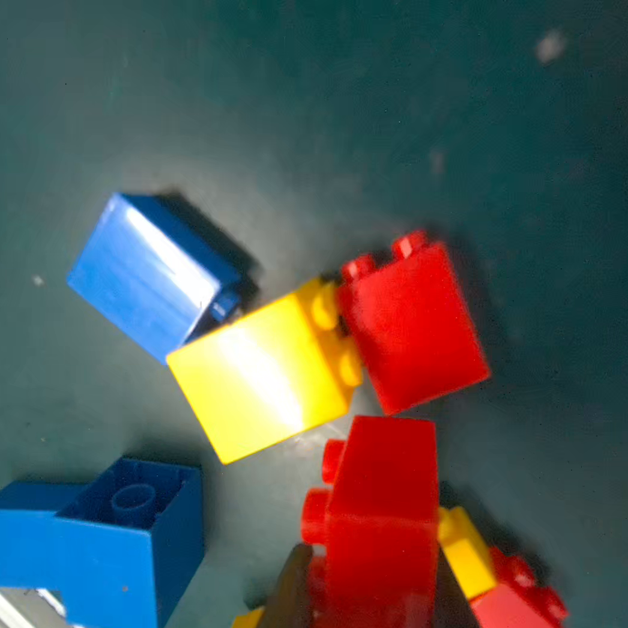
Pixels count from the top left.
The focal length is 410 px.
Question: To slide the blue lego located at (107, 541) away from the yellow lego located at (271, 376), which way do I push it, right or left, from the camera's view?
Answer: Left

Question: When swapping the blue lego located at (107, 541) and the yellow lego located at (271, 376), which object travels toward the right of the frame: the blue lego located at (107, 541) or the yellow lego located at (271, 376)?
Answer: The blue lego

